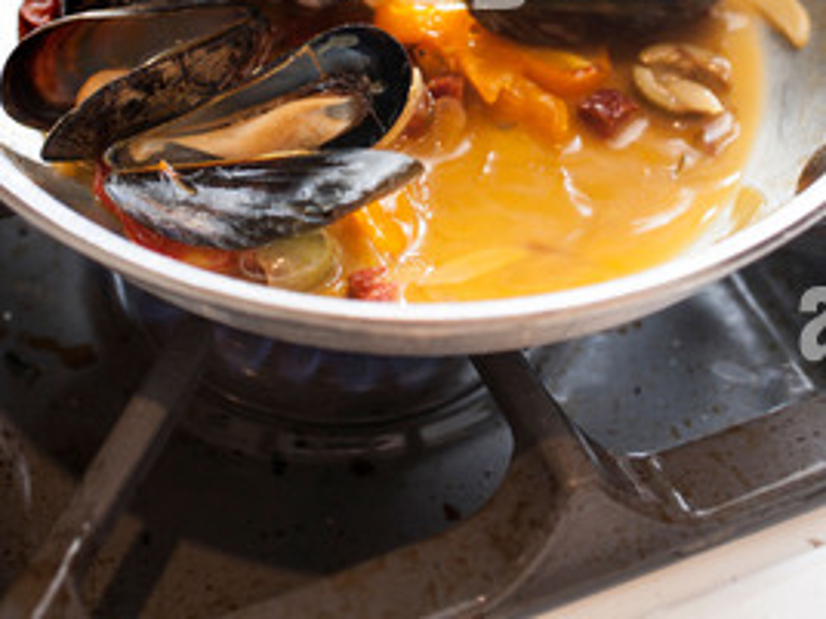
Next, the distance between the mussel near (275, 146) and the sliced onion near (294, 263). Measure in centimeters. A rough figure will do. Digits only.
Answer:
3
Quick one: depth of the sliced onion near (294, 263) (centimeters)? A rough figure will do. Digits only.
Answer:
51
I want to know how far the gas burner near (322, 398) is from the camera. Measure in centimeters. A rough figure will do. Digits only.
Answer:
54
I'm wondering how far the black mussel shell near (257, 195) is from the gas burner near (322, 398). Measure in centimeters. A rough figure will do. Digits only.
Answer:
6
